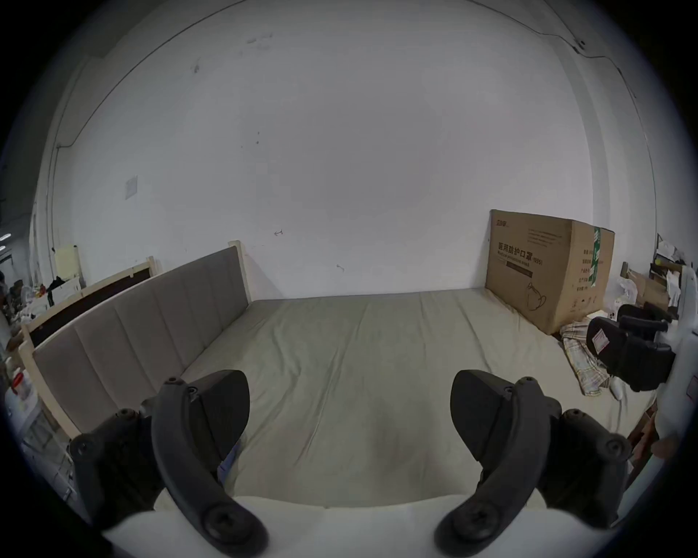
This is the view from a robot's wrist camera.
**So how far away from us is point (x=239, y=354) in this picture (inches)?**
~27.2 in

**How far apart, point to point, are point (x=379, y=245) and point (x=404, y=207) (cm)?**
~24.5 cm

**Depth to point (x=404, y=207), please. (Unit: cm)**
~103.9 cm

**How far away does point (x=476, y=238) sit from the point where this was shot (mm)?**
~1075 mm

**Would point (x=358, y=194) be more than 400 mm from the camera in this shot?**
yes

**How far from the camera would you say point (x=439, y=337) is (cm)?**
~72.9 cm

